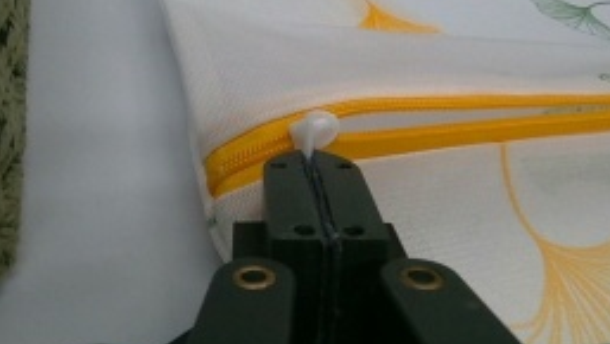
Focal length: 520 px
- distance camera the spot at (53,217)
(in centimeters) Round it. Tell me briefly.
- The spot at (53,217) appears at a camera distance of 11cm.
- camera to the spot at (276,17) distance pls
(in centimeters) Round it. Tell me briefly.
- The spot at (276,17) has a depth from the camera of 19cm.
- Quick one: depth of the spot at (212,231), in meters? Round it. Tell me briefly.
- The camera sees the spot at (212,231) at a depth of 0.11m.
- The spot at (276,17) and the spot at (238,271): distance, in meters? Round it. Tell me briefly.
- As the crow flies, the spot at (276,17) to the spot at (238,271) is 0.13m.
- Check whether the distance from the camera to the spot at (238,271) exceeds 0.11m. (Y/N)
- N.
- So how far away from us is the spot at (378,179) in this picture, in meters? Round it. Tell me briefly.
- The distance from the camera to the spot at (378,179) is 0.14m.
